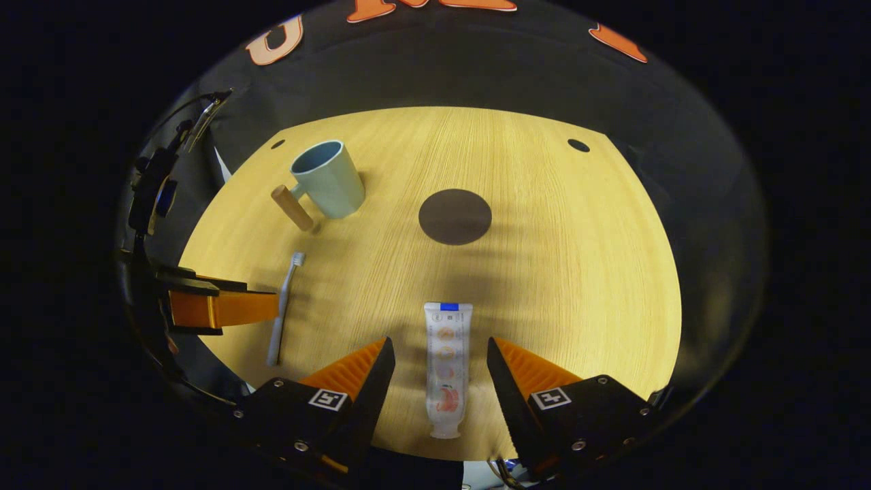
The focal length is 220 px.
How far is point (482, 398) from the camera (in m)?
0.14
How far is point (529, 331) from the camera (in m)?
0.17
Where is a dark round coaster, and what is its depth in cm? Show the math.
Pixel: (454, 216)
Edges: (418, 217), (491, 217)
Span in the image = 491 - 418 = 73 px
True span ~ 8.2 cm
Depth = focal length * true span / span in the image = 220 * 8.2 / 73 = 24.7 cm
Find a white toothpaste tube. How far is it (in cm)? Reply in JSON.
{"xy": [449, 315], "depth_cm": 18.2}
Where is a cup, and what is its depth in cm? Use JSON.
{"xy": [322, 167], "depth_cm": 18.1}
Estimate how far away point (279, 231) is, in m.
0.25
